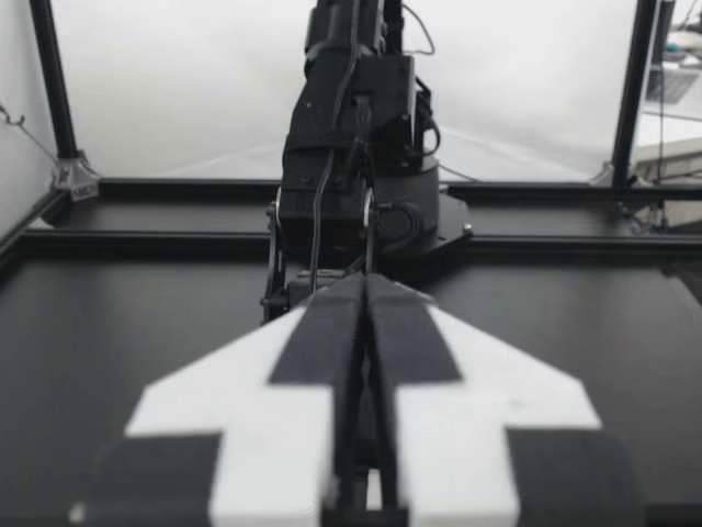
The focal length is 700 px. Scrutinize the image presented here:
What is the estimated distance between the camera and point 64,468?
1.601 feet

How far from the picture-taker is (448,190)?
3.022 ft

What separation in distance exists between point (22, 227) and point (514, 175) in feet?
2.118

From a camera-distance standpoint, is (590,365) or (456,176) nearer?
(590,365)

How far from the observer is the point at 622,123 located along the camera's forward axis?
89.7 centimetres

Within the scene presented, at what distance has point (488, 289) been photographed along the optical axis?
2.328 ft

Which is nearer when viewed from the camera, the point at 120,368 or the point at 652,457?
the point at 652,457

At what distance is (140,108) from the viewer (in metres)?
0.958

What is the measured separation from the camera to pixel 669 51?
1.661 meters

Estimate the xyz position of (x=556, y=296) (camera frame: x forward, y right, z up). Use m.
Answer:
(0.698, 0.183, -0.037)

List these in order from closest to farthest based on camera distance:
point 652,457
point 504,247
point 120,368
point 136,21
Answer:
point 652,457, point 120,368, point 504,247, point 136,21

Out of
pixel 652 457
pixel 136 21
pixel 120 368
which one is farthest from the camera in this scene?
pixel 136 21

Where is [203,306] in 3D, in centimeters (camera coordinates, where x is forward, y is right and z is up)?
(68.0, -16.4, -4.6)

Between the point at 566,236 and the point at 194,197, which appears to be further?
the point at 194,197

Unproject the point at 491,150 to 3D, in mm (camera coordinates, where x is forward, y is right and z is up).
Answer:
(1023, 174, 159)

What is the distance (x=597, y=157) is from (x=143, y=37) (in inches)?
24.84

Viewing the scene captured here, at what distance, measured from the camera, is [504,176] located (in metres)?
1.006

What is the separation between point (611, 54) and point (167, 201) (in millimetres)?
602

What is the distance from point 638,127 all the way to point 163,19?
2.077ft

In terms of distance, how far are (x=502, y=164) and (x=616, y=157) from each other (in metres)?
0.163

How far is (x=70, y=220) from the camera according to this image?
858 millimetres

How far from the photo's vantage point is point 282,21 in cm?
96.5

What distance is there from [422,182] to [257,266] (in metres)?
0.200
